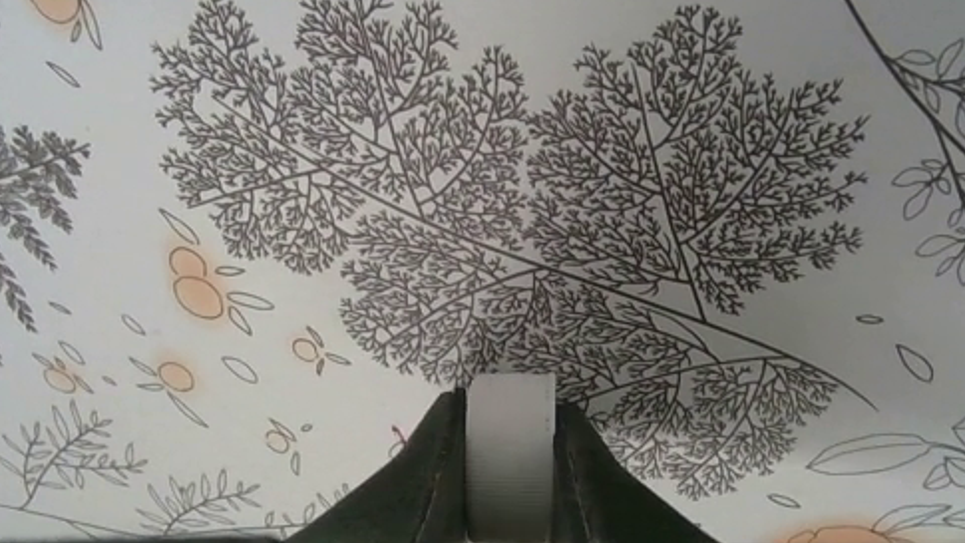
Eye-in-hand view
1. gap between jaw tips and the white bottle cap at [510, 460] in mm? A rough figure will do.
About 20 mm
